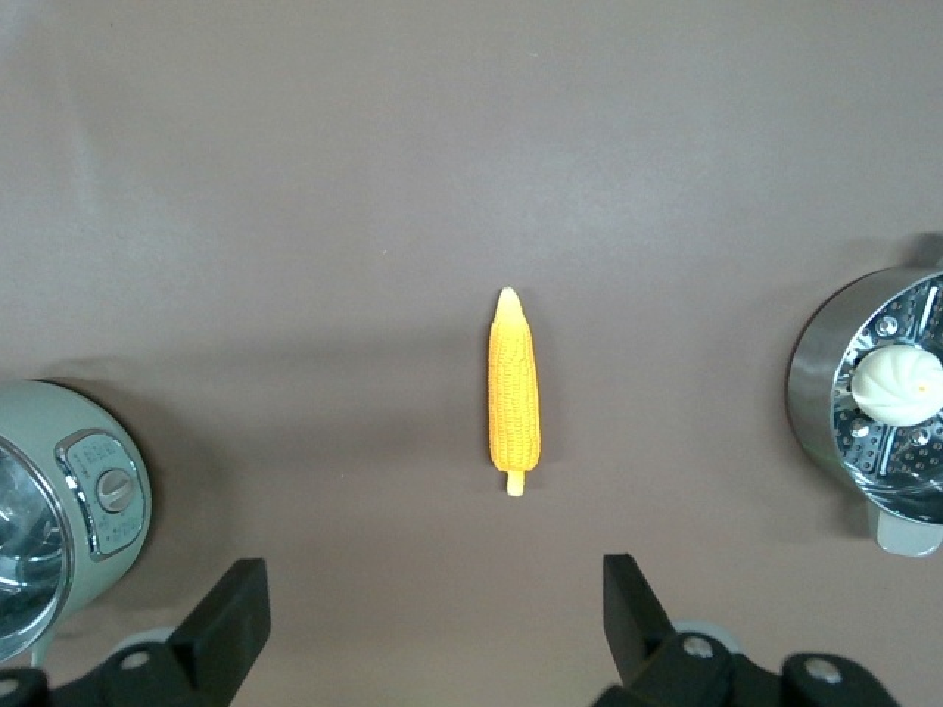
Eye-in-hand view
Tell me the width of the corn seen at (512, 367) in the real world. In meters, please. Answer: 0.047 meters
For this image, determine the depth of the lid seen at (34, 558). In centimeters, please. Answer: 51.8 centimeters
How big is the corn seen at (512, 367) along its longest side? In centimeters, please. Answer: 21.2 centimeters
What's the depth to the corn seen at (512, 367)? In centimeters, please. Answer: 54.6 centimeters
